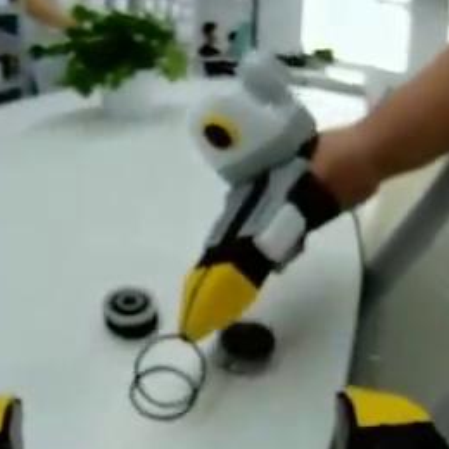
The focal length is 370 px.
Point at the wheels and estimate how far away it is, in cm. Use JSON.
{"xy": [130, 309], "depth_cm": 27.0}
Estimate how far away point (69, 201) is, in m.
0.477
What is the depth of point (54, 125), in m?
0.867
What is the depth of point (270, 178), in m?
0.244
